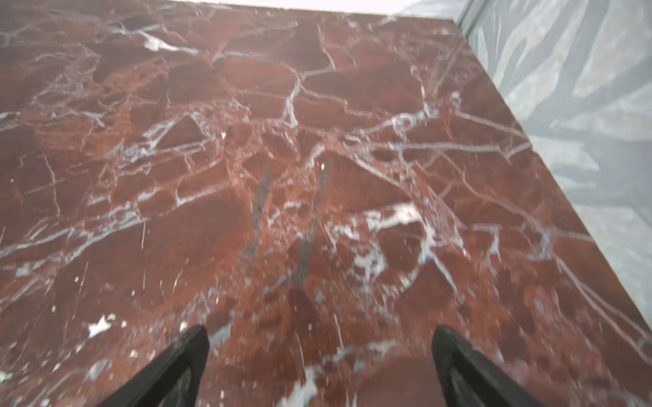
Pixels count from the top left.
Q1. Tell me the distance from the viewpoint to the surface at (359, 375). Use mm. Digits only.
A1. 150

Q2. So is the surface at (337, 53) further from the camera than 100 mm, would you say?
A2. Yes

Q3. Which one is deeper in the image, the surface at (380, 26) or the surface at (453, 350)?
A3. surface at (380, 26)

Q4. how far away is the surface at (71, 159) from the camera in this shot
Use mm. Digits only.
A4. 201

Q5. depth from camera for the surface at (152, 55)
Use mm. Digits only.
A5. 272

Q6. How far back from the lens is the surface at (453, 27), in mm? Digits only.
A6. 368

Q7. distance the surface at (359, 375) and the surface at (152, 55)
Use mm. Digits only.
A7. 371

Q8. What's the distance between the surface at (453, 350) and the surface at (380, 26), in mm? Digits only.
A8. 408

